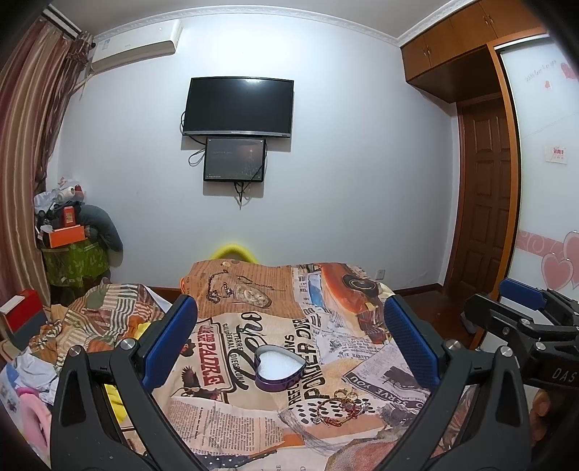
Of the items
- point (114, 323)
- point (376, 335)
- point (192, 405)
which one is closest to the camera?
point (192, 405)

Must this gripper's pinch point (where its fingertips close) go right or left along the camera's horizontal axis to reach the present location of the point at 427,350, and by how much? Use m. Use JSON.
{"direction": "right", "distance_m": 0.054}

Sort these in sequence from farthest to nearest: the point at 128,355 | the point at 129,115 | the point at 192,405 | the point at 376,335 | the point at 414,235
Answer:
the point at 414,235, the point at 129,115, the point at 376,335, the point at 192,405, the point at 128,355

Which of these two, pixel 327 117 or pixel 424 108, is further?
pixel 424 108

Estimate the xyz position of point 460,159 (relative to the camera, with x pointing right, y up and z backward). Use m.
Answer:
(1.731, 0.748, -1.684)

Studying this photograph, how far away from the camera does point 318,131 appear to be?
1495 mm

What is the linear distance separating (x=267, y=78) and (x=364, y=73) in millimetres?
851

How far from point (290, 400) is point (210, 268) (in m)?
0.594

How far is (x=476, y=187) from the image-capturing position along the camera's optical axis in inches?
59.91

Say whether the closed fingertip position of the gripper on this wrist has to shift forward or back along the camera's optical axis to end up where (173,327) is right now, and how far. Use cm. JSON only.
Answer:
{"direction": "back", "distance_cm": 4.8}

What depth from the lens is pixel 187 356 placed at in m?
0.360

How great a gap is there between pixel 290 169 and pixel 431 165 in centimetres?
137.3

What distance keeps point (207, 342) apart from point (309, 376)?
0.732 ft

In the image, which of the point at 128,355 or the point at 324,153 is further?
the point at 324,153

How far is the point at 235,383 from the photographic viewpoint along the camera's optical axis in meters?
0.324

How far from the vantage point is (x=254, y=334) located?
474mm

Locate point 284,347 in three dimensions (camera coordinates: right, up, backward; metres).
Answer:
(-0.011, -0.251, -0.444)

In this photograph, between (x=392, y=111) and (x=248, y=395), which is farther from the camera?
(x=392, y=111)

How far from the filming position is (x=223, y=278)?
2.412 ft

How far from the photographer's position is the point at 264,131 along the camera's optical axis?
1361mm

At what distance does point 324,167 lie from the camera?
1557mm

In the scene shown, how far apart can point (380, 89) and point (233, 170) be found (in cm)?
141.0

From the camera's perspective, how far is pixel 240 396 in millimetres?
294

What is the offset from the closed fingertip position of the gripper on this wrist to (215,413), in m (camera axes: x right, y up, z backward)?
(-0.110, -0.231, -0.105)

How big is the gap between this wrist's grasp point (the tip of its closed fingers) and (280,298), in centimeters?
67.9

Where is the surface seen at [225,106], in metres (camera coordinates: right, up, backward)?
(-0.431, 0.850, -1.272)

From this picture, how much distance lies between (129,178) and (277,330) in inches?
60.12
